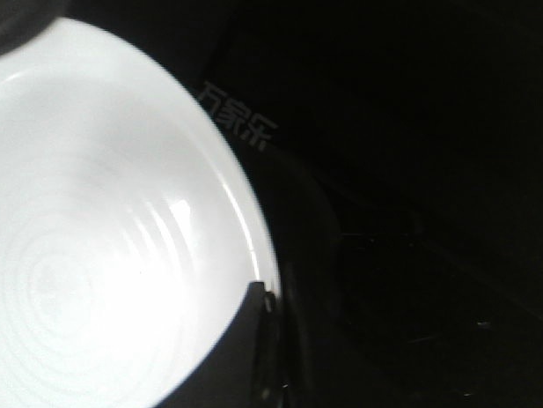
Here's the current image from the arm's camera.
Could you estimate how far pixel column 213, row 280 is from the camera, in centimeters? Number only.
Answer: 14
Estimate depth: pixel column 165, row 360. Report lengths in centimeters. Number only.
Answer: 15
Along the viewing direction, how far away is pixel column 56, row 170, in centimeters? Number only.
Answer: 15
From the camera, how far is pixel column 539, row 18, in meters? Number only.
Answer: 0.18
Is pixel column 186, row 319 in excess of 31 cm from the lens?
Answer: No.
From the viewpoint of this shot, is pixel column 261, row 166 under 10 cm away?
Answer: No.
